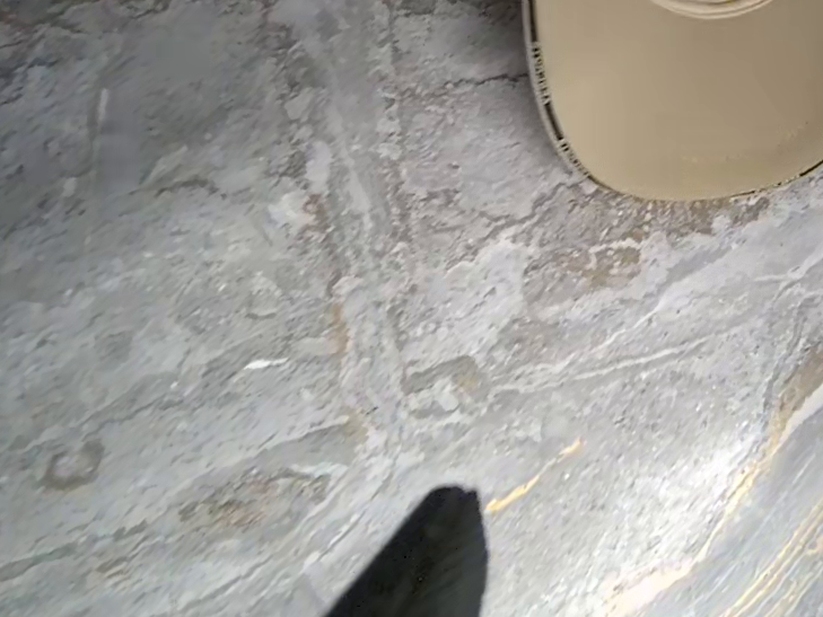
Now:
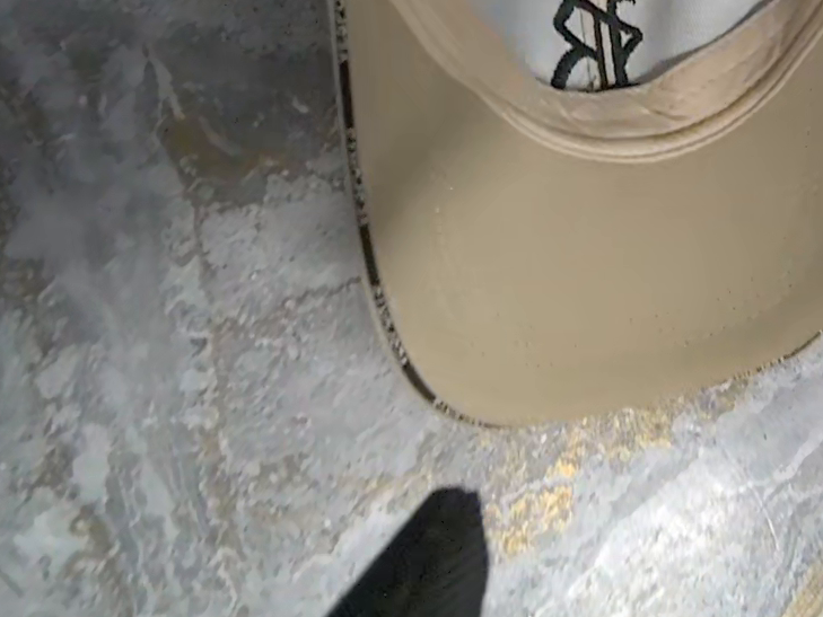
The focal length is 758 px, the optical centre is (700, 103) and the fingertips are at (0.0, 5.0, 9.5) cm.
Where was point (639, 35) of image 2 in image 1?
out of view
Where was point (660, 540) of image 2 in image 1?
[702, 303]
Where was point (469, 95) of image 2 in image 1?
out of view
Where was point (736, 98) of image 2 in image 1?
out of view
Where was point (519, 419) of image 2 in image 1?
[615, 189]
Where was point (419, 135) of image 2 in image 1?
out of view
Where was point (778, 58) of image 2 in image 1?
out of view
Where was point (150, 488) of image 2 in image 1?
[355, 192]
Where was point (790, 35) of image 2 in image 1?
out of view
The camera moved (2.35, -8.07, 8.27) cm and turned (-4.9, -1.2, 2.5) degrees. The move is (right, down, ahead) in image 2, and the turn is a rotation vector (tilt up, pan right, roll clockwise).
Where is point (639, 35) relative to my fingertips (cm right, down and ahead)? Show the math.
Match in image 1: out of view, so can't triangulate
Estimated depth ≈ 27.4 cm
Right of the camera ≈ -2.2 cm
Down from the camera ≈ -2.3 cm
Offset = (right, down, depth) - fingertips = (-2.2, -2.3, 27.4) - (0.0, 5.0, 9.5) = (-2.2, -7.3, 17.9) cm
Would the fingertips close on that exact spot? no
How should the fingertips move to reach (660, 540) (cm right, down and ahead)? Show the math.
Match in image 1: (702, 303)
Lens distortion: small
Without the rotation = (702, 303) rotated by (4.9, 1.2, -2.5) degrees = (725, 234)
Shift in y = 234 - 540 = -306 px
Pixels from centre = 234 - 103 = 131 px
Depth = (focal length · move down - pixels from centre · move ahead) / shift = (758 · (-8.07) - 131 · 8.27) / (-306) = (-6117.06 - 1083.37) / (-306) = -7200.43 / (-306) = 23.5 cm
Right of the camera ≈ -1.2 cm
Down from the camera ≈ 12.7 cm
Offset = (right, down, depth) - fingertips = (-1.2, 12.7, 23.5) - (0.0, 5.0, 9.5) = (-1.2, 7.7, 14.0) cm
Would the fingertips close on that exact spot? no
